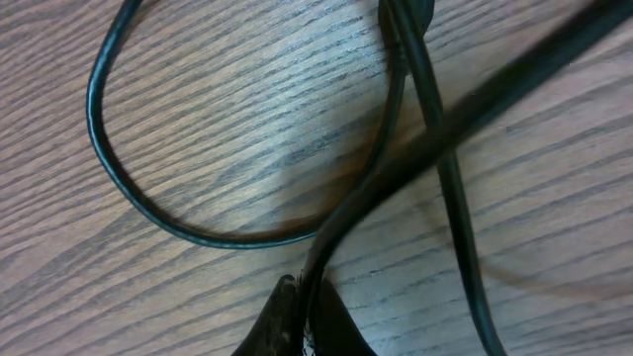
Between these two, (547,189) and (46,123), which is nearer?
(547,189)

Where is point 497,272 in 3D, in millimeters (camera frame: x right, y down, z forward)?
(70, 36, 121)

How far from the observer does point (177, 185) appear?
134 mm

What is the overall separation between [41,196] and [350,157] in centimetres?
14.3

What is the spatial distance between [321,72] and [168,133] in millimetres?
66

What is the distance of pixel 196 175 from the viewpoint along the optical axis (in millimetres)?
132

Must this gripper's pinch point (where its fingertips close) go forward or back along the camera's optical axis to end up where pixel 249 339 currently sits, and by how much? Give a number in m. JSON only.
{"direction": "back", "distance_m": 0.034}

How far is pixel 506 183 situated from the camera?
0.374ft

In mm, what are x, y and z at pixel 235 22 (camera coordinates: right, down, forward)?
(-28, -57, 117)

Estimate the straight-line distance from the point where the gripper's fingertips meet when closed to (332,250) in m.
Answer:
0.036

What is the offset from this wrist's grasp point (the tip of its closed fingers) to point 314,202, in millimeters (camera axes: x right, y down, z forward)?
(0, -25, 31)

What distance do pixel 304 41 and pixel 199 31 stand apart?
4.0 centimetres

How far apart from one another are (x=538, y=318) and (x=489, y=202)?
0.169ft

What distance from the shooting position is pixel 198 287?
14.3 centimetres

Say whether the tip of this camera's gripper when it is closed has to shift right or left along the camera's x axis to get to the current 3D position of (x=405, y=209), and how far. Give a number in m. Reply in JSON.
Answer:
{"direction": "right", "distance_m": 0.035}

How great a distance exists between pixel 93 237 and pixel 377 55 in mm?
146

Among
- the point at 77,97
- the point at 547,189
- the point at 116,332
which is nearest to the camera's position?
the point at 547,189

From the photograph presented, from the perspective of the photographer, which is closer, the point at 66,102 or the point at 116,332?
the point at 66,102

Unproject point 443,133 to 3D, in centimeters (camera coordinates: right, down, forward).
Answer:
(4.6, -1.5, 11.3)

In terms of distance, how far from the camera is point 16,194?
14.8 cm

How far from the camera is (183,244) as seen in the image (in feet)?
0.458

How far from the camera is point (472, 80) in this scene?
0.357 feet

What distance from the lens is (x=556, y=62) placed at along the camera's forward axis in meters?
0.104

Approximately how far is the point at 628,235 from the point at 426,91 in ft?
0.287

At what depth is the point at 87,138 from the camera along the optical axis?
13.6 centimetres

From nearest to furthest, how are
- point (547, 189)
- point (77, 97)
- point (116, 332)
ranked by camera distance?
point (547, 189) → point (77, 97) → point (116, 332)
